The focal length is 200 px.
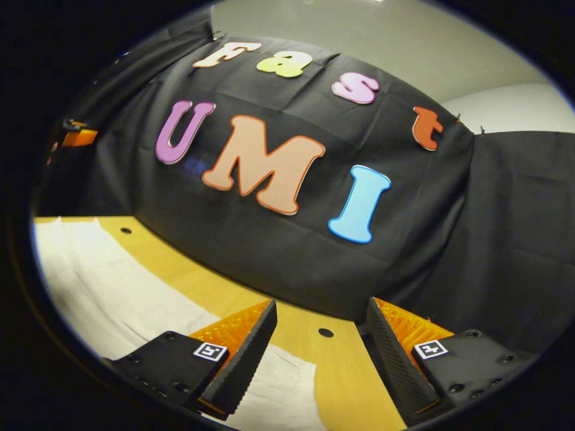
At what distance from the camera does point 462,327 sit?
41.4 centimetres

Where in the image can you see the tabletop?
(351, 383)

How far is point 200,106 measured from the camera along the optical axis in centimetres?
59.7

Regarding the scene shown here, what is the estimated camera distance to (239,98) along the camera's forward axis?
608mm

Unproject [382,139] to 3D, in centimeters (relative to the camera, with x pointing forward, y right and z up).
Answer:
(63.0, 35.6, 34.6)

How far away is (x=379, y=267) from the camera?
0.651 meters

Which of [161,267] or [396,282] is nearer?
[161,267]

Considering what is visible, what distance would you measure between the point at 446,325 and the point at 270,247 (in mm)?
863

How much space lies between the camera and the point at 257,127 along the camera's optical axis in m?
0.620

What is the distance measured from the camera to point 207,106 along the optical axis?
0.600m

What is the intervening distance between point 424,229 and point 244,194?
744 millimetres

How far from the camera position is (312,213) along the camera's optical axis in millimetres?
649

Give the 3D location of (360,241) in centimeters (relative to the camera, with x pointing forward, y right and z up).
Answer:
(65.2, 26.3, -10.8)

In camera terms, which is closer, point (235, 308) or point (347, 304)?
point (235, 308)

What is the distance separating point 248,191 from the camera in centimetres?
64.7

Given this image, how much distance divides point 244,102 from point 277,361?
0.925m

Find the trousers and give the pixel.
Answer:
[117, 293]

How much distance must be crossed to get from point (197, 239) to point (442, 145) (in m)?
1.229
